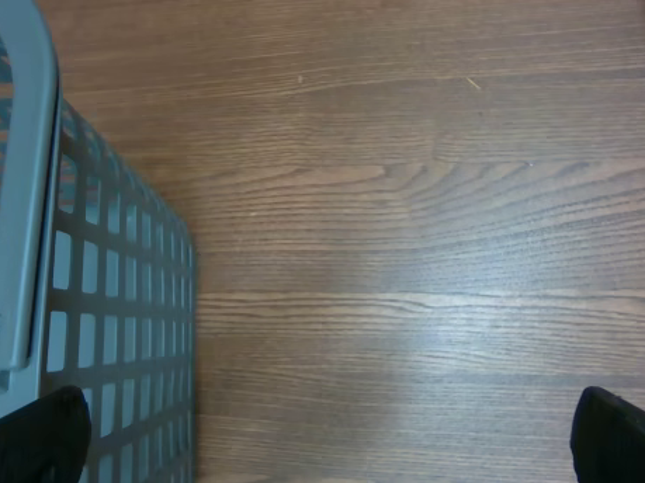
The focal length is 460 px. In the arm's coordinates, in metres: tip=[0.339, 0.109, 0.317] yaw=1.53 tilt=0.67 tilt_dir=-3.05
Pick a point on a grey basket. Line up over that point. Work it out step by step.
Grey basket: at (33, 250)
Where the gripper would land: (361, 361)
Offset right in the picture ≈ -0.106 m
Offset up in the picture ≈ 0.045 m
Picture right, in the arm's axes = (cos(yaw), sin(yaw)) = (cos(1.53), sin(1.53)) = (0.041, 0.999)
Picture up, in the arm's axes = (-sin(yaw), cos(yaw)) = (-0.999, 0.041)
Move = offset right × picture right + offset up × picture up = -0.106 × (0.041, 0.999) + 0.045 × (-0.999, 0.041) = (-0.049, -0.104) m
New position = tip + move = (0.339, 0.109) + (-0.049, -0.104) = (0.290, 0.005) m
Length of the move = √((-0.049)² + (-0.104)²) = 0.115 m
Lined up to begin with (within 0.02 m)? 0.115 ≥ 0.02, so no
